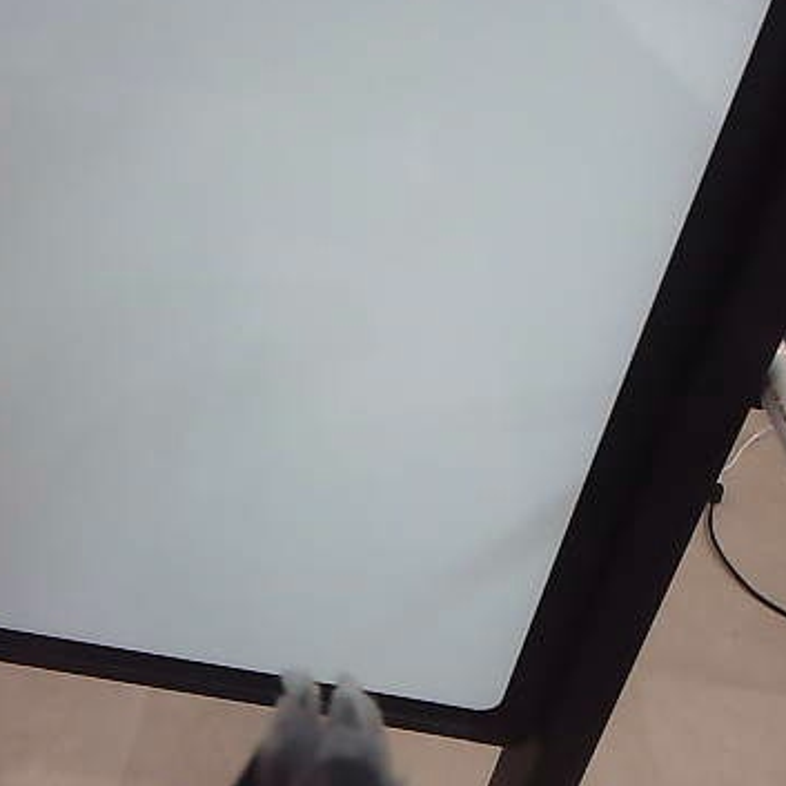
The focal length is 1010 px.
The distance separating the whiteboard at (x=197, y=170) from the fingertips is 22.2 cm.
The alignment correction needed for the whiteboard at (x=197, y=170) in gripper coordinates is 5.9 cm to the left and 3.5 cm down.
